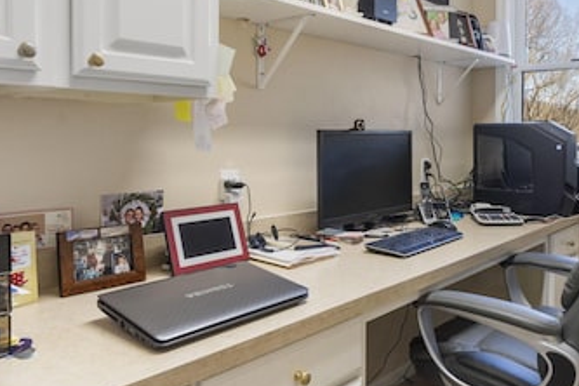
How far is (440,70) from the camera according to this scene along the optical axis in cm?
270

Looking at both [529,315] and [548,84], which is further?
[548,84]

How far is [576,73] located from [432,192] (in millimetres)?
1069

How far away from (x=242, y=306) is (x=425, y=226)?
3.93ft

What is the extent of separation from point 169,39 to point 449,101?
6.46ft

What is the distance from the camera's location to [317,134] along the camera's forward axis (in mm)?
1926

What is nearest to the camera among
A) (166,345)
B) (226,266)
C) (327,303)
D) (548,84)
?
(166,345)

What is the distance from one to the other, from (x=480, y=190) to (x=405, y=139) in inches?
21.9

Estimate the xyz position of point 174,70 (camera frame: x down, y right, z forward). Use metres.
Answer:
(-0.30, -0.27, 1.27)

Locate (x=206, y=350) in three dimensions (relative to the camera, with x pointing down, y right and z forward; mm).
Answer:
(274, -140, 987)

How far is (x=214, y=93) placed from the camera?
1.38 metres

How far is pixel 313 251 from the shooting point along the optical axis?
5.43 ft

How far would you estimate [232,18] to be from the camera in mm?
1763

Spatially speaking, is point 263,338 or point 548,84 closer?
point 263,338

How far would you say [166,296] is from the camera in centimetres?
117

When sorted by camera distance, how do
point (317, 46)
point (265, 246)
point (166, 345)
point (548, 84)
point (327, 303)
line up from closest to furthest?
point (166, 345) < point (327, 303) < point (265, 246) < point (317, 46) < point (548, 84)

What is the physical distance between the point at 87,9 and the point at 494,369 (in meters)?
1.36

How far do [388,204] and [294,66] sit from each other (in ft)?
2.29

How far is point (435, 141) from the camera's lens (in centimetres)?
273

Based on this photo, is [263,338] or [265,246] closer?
[263,338]

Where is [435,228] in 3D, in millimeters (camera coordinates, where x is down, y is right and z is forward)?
(139, 587, 2027)

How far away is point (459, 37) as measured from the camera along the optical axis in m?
2.47

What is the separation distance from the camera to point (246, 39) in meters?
1.81
